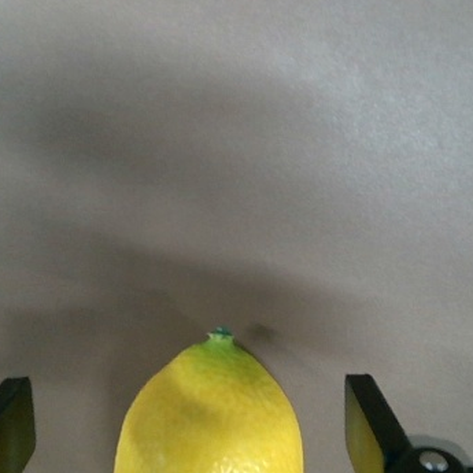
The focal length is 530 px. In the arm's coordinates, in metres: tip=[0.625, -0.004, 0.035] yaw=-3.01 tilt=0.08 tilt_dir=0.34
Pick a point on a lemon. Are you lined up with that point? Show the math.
Lemon: at (210, 429)
Spot straight below the gripper: (190, 383)
Gap right in the picture ≈ 0.008 m
Gap up in the picture ≈ -0.002 m
Picture right, in the arm's axes = (cos(yaw), sin(yaw)) = (cos(-3.01), sin(-3.01)) = (-0.991, -0.131)
Picture up, in the arm's axes = (-sin(yaw), cos(yaw)) = (0.131, -0.991)
Move = gap right * picture right + gap up * picture up = 0.008 * (-0.991, -0.131) + (-0.002) * (0.131, -0.991) = (-0.008, 0.001) m
New position = tip + move = (0.625, -0.004) + (-0.008, 0.001) = (0.617, -0.003) m
Length of the move = sqrt((-0.008)^2 + 0.001^2) = 0.008 m
Lined up (within 0.02 m)? 0.008 < 0.02, so yes
